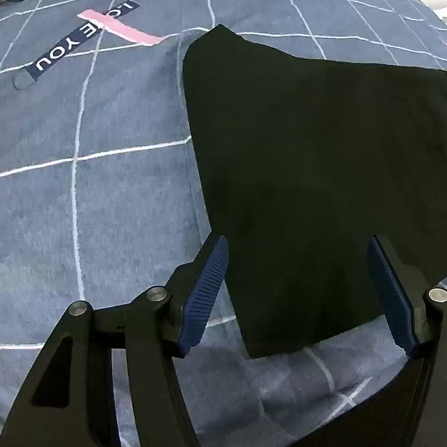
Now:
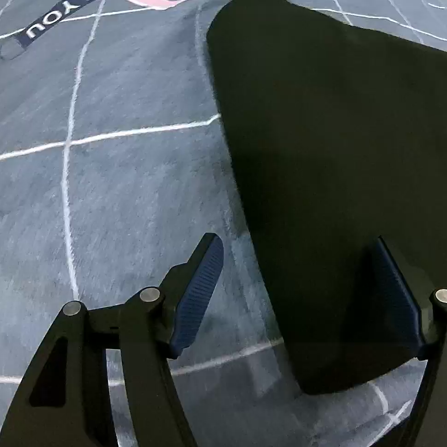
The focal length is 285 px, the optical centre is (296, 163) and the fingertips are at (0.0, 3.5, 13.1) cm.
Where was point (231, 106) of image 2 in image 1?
[198, 130]
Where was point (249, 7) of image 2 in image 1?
[211, 47]
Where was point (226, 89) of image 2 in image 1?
[197, 115]
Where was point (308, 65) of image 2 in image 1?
[262, 93]
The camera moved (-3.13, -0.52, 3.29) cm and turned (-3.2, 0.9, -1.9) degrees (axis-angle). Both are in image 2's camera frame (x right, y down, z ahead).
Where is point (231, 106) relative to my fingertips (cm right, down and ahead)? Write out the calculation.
Same point in image 1: (198, 130)
Lens distortion: too large to triangulate
Estimated depth ~ 14.9 cm
Right of the camera ~ -3.5 cm
Down from the camera ~ -3.1 cm
From the fingertips = (right, down, depth) - fingertips = (-3.5, -3.1, 14.9) - (0.0, 3.5, 13.1) = (-3.5, -6.6, 1.8) cm
Would closing now pinch that exact spot? no
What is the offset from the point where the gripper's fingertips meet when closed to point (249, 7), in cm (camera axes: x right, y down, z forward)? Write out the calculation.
Same point in image 1: (211, 47)
Lens distortion: too large to triangulate
Estimated depth ~ 17.5 cm
Right of the camera ~ -3.2 cm
Down from the camera ~ -10.9 cm
From the fingertips = (right, down, depth) - fingertips = (-3.2, -10.9, 17.5) - (0.0, 3.5, 13.1) = (-3.2, -14.4, 4.4) cm
Would closing now pinch that exact spot? no
